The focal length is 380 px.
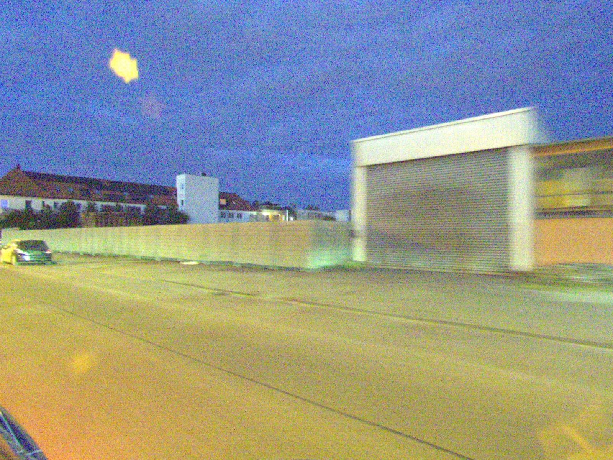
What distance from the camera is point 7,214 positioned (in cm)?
5699

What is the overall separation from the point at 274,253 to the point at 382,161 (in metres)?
6.05

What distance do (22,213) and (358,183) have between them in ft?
209

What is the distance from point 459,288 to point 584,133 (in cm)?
640

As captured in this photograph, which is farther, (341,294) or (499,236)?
(499,236)

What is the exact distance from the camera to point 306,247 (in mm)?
15298

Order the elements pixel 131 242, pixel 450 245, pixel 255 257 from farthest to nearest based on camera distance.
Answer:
1. pixel 131 242
2. pixel 255 257
3. pixel 450 245

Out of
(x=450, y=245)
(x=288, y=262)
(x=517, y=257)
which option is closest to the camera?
(x=517, y=257)

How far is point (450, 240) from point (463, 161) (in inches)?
114

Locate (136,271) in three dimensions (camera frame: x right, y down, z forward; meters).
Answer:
(-8.45, 2.00, 19.02)

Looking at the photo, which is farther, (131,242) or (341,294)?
(131,242)

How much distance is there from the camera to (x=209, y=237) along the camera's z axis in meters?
19.6

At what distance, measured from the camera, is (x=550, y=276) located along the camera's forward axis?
11939 mm

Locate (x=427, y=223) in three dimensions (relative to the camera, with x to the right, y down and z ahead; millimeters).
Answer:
(4780, -262, 15047)

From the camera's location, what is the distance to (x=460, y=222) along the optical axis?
1423cm

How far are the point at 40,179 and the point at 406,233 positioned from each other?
2766 inches

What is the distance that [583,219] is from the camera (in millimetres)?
11883

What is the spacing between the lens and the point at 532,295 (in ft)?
31.3

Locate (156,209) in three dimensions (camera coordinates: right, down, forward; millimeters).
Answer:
(-29046, -3818, 73915)

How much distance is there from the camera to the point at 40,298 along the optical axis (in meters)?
10.0

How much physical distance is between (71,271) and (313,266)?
13111 millimetres

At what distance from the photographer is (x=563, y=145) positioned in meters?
11.8

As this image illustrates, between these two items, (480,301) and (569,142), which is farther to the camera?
(569,142)
